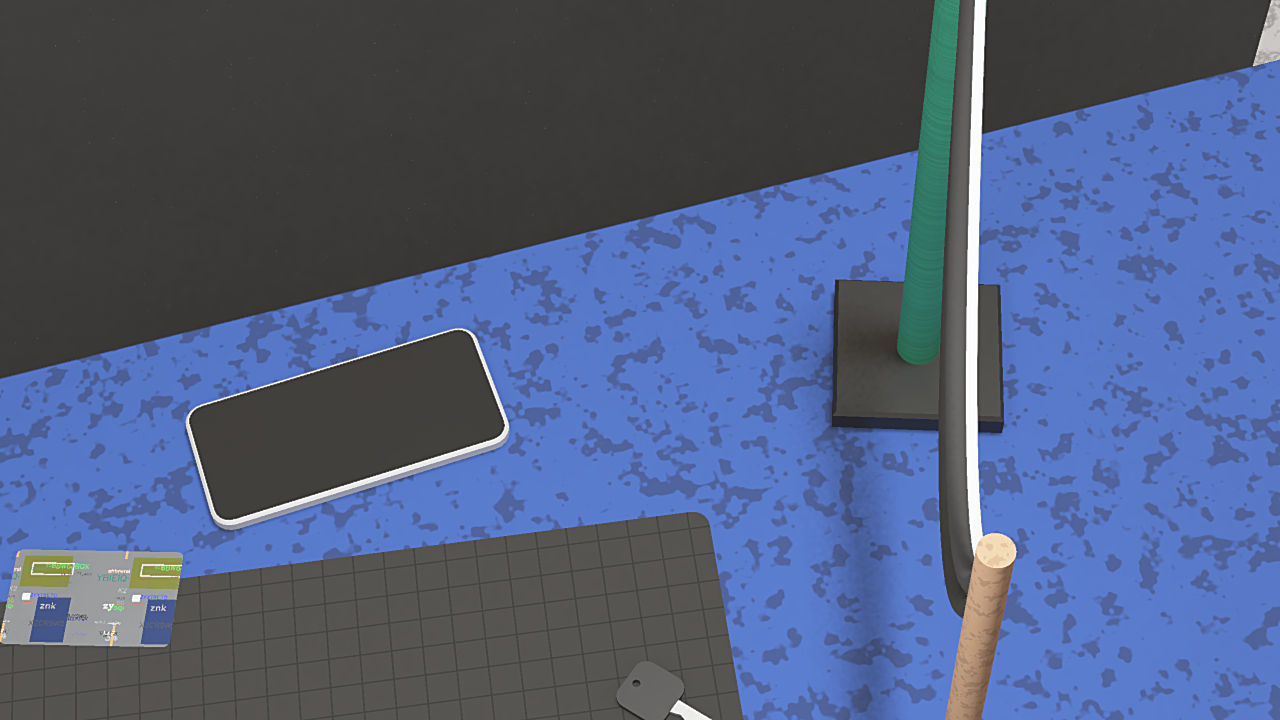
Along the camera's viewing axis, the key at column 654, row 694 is 117 cm out.
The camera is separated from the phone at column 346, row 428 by 125 cm.
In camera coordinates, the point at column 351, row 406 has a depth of 126 cm.
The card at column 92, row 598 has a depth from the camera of 121 cm.
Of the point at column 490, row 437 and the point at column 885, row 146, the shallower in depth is the point at column 490, row 437.
